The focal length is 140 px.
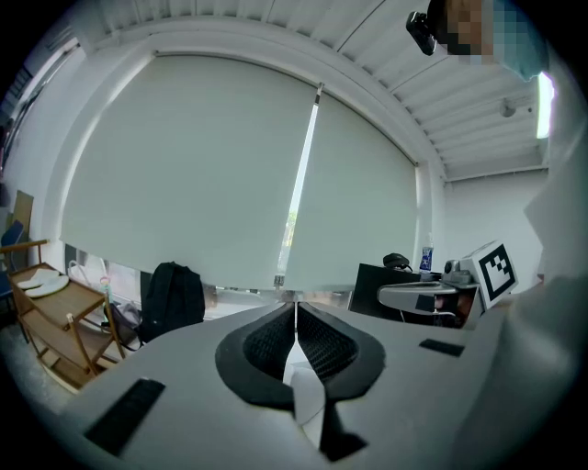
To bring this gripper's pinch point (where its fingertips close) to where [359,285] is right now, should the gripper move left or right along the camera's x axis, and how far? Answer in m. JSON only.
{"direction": "right", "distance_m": 0.375}

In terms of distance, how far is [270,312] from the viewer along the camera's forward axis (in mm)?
87

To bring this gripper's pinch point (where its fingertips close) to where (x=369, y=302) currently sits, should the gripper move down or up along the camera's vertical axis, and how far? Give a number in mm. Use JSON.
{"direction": "down", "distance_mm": 325}

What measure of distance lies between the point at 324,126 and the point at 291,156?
467mm

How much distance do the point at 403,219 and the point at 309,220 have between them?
1264 mm

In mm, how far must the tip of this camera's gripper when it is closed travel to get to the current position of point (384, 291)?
134

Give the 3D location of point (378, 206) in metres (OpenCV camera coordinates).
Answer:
(0.785, -0.270, 1.200)

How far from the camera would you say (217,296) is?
3.770 ft

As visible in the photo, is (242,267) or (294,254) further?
(294,254)

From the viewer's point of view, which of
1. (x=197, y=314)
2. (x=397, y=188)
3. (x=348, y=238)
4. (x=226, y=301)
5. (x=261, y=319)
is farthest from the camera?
(x=397, y=188)

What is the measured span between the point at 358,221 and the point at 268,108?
1.144 metres

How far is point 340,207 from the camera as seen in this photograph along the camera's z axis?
1031mm

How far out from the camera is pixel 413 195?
4.946 ft

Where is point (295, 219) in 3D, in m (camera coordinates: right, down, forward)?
(-0.002, -0.095, 0.907)

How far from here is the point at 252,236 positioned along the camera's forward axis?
0.818 meters

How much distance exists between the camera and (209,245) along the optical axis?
72.8cm

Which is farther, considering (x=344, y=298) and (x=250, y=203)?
(x=344, y=298)

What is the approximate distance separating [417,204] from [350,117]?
143.2cm

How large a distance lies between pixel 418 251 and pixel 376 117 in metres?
1.700

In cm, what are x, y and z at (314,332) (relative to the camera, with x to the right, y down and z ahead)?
(1.3, 6.7, 8.2)

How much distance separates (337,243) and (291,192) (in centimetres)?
50.8

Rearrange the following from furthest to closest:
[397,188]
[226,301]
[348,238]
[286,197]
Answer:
[397,188] → [226,301] → [348,238] → [286,197]

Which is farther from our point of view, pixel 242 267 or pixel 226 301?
pixel 226 301

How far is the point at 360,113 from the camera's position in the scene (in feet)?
3.676

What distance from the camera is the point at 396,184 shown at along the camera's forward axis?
4.387 feet

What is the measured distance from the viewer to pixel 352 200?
3.531ft

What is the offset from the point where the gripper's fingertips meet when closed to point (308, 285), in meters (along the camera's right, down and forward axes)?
(0.080, 0.304, 0.830)
